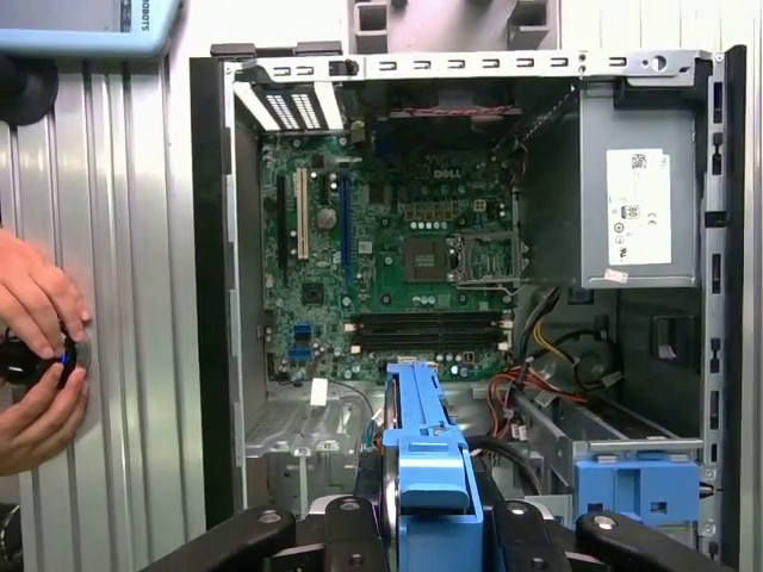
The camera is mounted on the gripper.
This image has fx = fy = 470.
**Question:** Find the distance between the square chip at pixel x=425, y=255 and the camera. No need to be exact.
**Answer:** ~46 centimetres

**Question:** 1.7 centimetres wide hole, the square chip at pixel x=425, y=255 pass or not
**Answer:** nope

